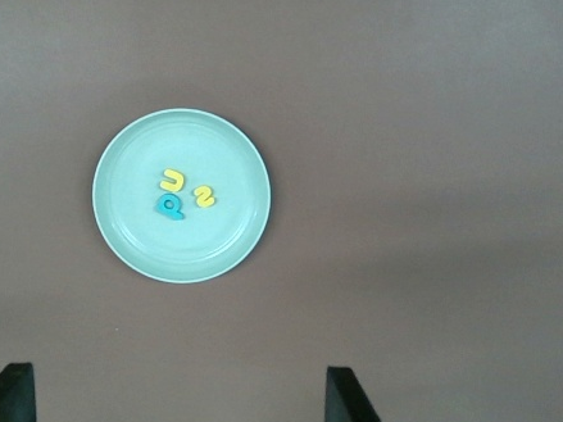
Does the TCP fall short of the blue plate seen at (178, 236) after 30 inches along its heading? Yes or no?
No.
Within 1.4 inches, is the end effector aimed at the blue plate seen at (178, 236)? Yes or no?
No.
